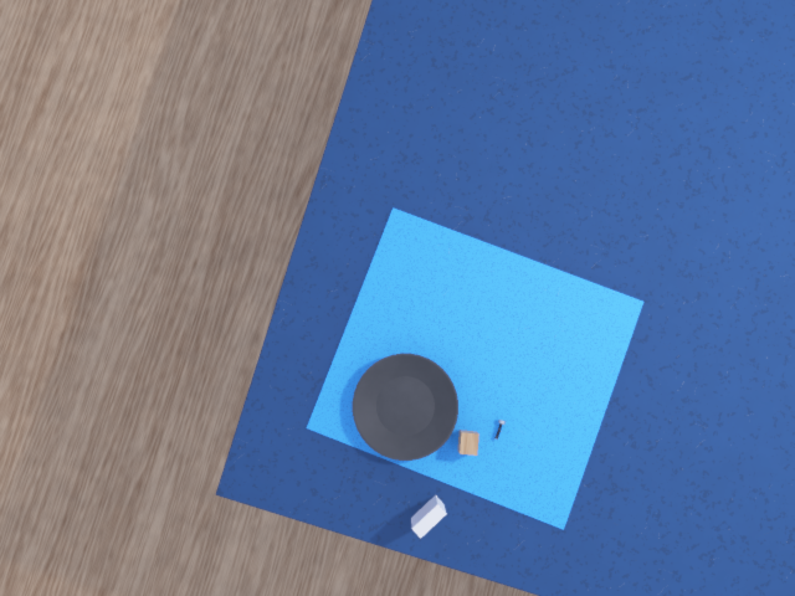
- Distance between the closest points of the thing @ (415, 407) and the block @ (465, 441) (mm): 10 mm
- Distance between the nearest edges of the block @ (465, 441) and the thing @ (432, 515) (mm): 72 mm
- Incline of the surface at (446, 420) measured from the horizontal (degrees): 32°
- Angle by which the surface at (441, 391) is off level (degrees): 31°
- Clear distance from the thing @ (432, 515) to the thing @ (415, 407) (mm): 59 mm
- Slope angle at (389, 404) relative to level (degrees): 0°
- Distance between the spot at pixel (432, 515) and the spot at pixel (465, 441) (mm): 111 mm
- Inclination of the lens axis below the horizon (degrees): 84°
